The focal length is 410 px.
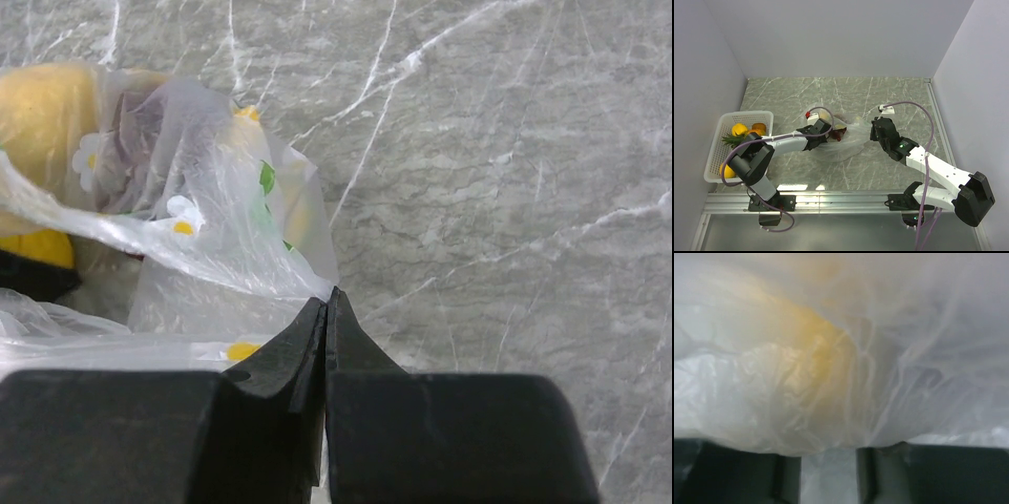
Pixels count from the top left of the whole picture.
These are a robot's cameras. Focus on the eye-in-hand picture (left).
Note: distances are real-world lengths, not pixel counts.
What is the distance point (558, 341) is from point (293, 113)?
25.1cm

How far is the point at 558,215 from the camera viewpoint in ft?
0.922

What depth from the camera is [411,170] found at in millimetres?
301

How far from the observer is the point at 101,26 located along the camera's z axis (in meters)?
0.366

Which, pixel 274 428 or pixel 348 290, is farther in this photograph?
pixel 348 290

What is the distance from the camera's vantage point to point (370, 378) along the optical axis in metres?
0.034

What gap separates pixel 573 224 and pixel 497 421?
0.288 meters

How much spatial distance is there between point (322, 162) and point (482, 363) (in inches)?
7.18

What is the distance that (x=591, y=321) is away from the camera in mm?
266

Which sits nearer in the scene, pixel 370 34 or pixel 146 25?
pixel 370 34

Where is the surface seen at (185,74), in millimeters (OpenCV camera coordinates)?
(-133, -147, 343)

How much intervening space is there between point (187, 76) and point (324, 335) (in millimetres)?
314

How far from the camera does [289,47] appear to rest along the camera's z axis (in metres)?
0.335

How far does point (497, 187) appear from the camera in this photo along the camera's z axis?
0.953ft

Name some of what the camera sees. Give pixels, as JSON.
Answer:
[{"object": "yellow fruit", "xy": [42, 116]}]

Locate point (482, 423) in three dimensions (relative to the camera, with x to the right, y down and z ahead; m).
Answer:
(0.011, 0.013, 0.031)

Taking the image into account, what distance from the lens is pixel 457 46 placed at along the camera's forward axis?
314mm

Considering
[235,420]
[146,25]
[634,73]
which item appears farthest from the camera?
[146,25]
